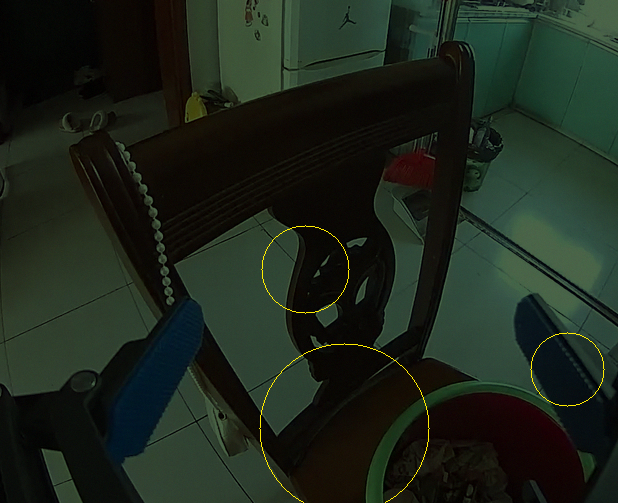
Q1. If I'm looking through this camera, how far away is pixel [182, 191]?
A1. 9.6 inches

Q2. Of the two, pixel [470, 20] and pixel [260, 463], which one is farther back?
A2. Pixel [470, 20]

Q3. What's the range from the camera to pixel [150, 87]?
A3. 96.9 inches

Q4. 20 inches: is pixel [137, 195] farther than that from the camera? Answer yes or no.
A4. No

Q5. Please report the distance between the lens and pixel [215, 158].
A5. 10.0 inches

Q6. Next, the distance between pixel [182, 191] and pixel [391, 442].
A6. 11.7 inches

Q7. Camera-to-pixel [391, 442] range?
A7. 13.5 inches

